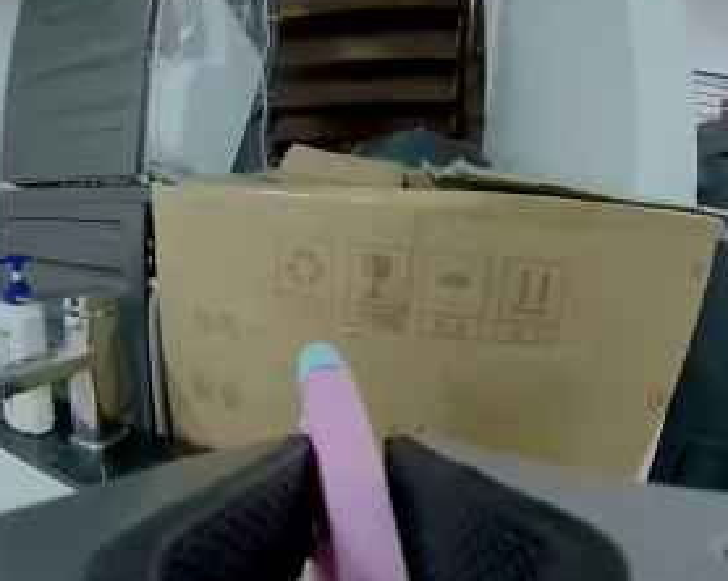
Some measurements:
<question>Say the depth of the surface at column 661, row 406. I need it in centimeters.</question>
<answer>Roughly 31.3 cm.</answer>
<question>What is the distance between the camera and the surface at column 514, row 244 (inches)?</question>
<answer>Its depth is about 11.3 in.</answer>
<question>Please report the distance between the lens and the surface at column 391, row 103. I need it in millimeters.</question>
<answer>2123 mm from the camera.</answer>
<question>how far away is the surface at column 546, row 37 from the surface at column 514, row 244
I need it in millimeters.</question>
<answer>Straight line: 920 mm.</answer>
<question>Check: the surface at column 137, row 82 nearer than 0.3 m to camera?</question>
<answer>nope</answer>
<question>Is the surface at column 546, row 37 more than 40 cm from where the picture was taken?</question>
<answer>yep</answer>
